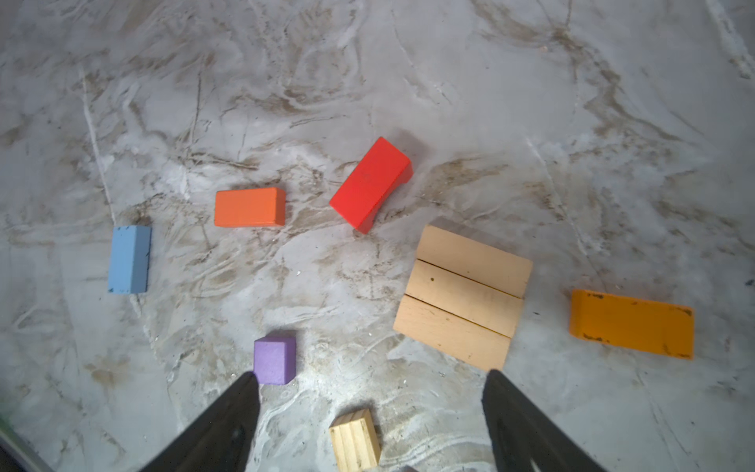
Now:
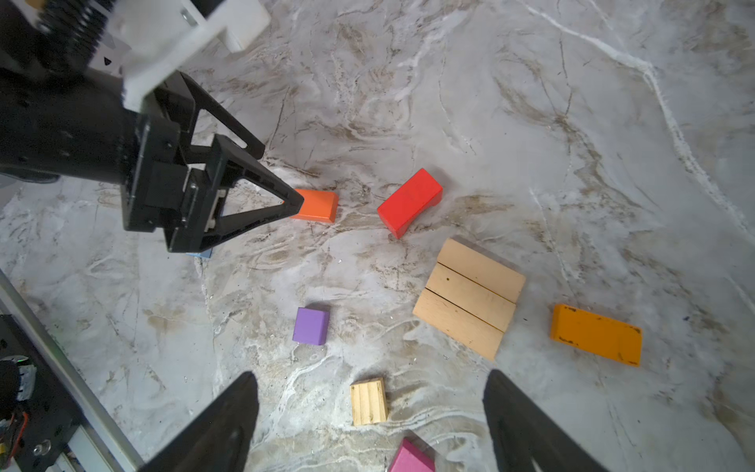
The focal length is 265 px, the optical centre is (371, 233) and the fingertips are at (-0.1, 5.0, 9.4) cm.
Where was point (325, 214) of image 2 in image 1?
[270, 217]
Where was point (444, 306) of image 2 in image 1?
[431, 315]
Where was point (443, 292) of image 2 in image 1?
[428, 297]
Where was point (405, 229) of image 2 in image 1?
[372, 220]
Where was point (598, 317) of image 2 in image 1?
[633, 302]
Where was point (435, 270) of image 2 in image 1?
[415, 268]
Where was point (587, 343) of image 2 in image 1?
[621, 338]
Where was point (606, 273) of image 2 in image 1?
[637, 238]
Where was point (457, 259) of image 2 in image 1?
[440, 252]
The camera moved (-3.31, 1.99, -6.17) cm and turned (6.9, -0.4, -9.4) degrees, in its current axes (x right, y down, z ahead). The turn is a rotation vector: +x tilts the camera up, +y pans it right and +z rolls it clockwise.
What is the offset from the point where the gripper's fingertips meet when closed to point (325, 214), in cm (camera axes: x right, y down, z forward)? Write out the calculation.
Match in image 1: (270, 217)
Lens distortion: small
Corrected for the turn = (270, 217) rotated by (-6.9, 0.4, 9.4) degrees = (274, 233)
Disparity in x = 274 - 325 = -51 px
Pixels from centre = 274 - 371 = -97 px
Depth = (focal length * move right - pixels from centre * move ahead) / disparity = (265 * (-3.31) - (-97) * (-6.17)) / (-51) = (-877.15 - 598.49) / (-51) = -1475.64 / (-51) = 28.9 cm
Right of the camera: about -5.0 cm
Down from the camera: about -1.9 cm
Offset = (right, down, depth) - fingertips = (-5.0, -1.9, 28.9) - (-0.1, 5.0, 9.4) = (-4.9, -6.9, 19.5) cm
Would the fingertips close on that exact spot? no
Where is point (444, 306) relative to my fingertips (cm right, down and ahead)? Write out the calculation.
Match in image 1: (431, 315)
Lens distortion: small
Corrected for the turn = (431, 315) rotated by (-6.9, 0.4, 9.4) degrees = (418, 361)
Disparity in y = 361 - 306 = 55 px
Pixels from centre = 361 - 233 = 128 px
Depth = (focal length * move down - pixels from centre * move ahead) / disparity = (265 * 1.99 - 128 * (-6.17)) / 55 = (527.35 - (-789.76)) / 55 = 1317.11 / 55 = 23.9 cm
Right of the camera: about 6.6 cm
Down from the camera: about 6.2 cm
Offset = (right, down, depth) - fingertips = (6.6, 6.2, 23.9) - (-0.1, 5.0, 9.4) = (6.7, 1.2, 14.5) cm
Would the fingertips close on that exact spot? no
